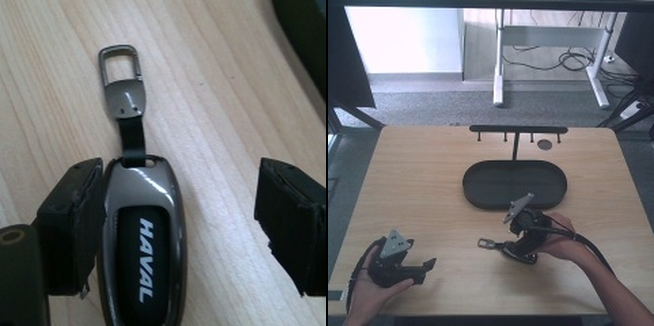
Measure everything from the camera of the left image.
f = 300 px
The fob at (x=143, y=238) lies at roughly 0.131 m from the camera.
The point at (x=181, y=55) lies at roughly 0.166 m from the camera.
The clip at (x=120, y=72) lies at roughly 0.160 m from the camera.
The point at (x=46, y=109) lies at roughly 0.153 m from the camera.
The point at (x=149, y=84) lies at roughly 0.161 m from the camera.
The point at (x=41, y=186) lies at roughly 0.147 m from the camera.
